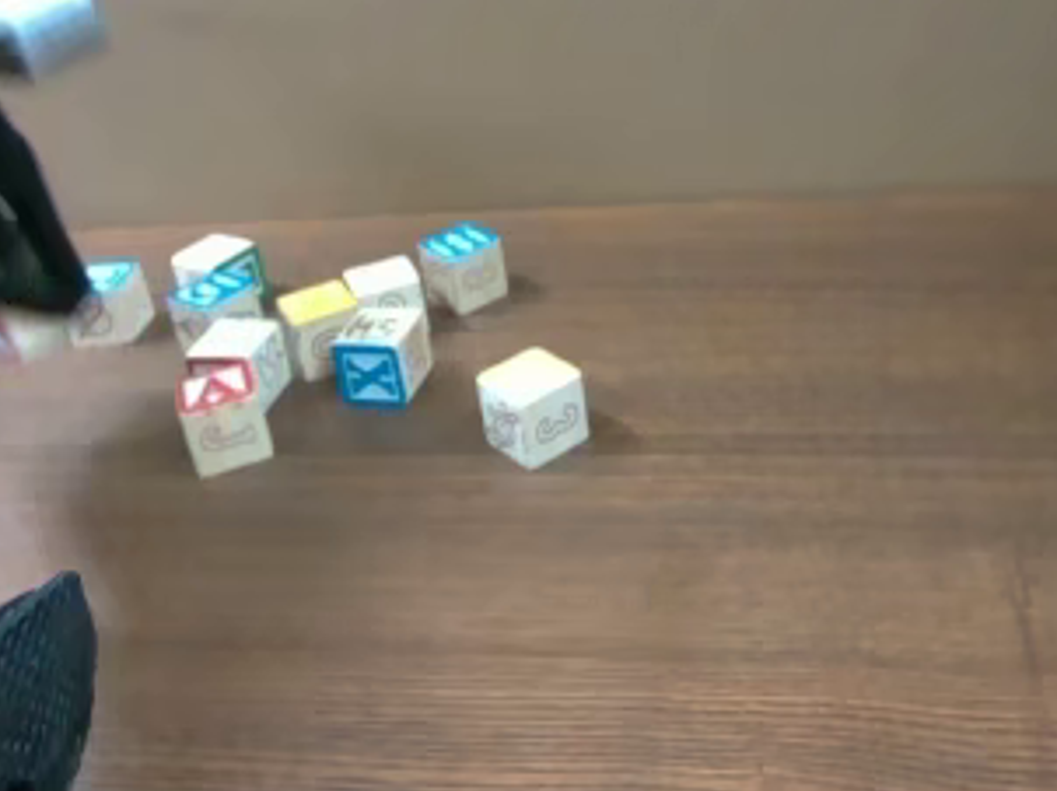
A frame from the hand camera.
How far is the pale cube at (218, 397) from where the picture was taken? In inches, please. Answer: about 17.0 inches
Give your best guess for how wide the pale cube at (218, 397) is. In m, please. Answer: about 0.030 metres
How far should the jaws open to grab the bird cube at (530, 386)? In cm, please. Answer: about 3.9 centimetres
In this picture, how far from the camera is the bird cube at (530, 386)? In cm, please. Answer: about 41.9 centimetres
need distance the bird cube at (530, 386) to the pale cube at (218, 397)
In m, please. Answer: about 0.121 metres
